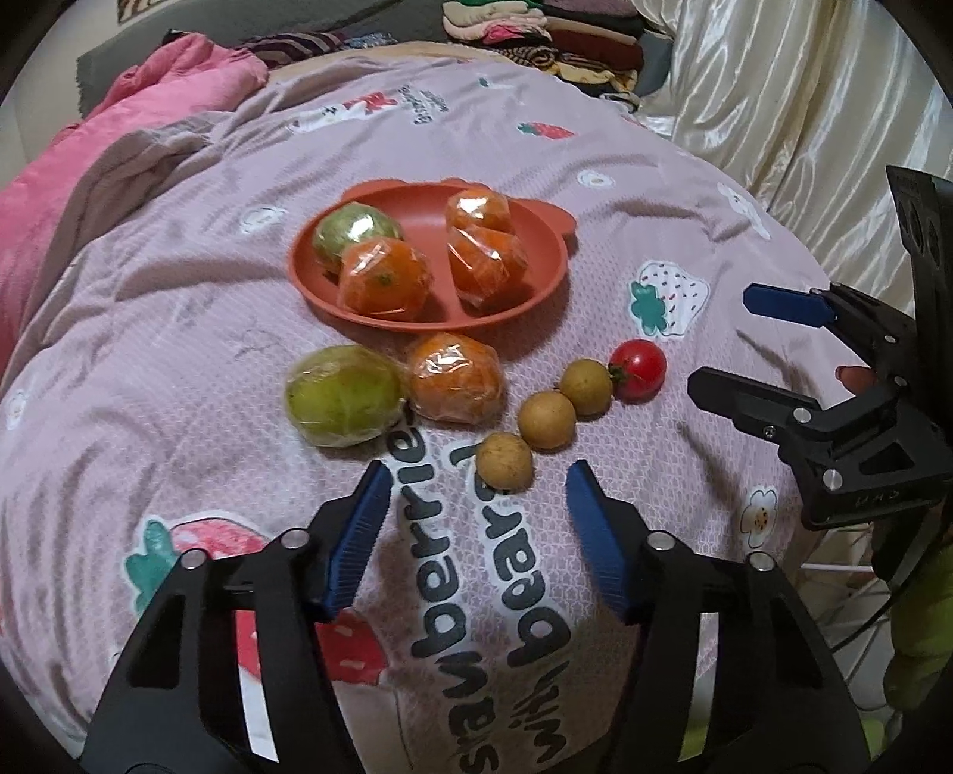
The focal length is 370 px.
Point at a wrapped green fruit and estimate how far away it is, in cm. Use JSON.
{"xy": [344, 395], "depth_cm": 12.5}
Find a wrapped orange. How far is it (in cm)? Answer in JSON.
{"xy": [456, 384], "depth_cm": 13.8}
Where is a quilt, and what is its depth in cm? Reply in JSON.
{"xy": [685, 239], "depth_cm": 24.9}
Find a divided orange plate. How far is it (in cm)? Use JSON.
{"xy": [548, 286], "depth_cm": 16.6}
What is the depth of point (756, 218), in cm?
31.6
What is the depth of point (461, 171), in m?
0.262
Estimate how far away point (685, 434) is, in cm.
15.1
